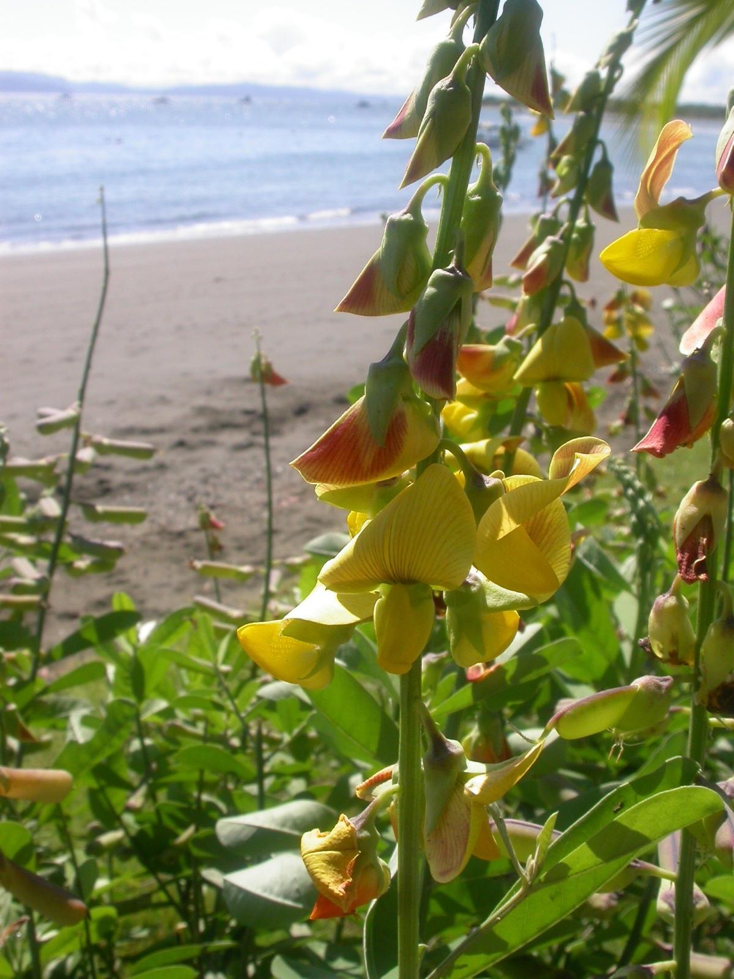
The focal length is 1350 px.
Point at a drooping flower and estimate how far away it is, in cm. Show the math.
Pixel: (409, 562)
Edges: (378, 660), (444, 466)
Size in pixels = √((444 - 378)² + (660 - 466)²) = 205 px
Real size ≈ 2.6 cm
Distance = focal length · real size / size in pixels = 1350 · 2.6 / 205 = 17.1 cm
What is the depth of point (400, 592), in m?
0.175
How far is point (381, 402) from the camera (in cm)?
17.1
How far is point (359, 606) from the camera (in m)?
0.182
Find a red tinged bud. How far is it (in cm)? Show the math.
Pixel: (429, 81)
Edges: (396, 138), (470, 8)
Size in pixels = √((470 - 396)² + (138 - 8)²) = 150 px
Real size ≈ 2.0 cm
Distance = focal length · real size / size in pixels = 1350 · 2.0 / 150 = 18.0 cm
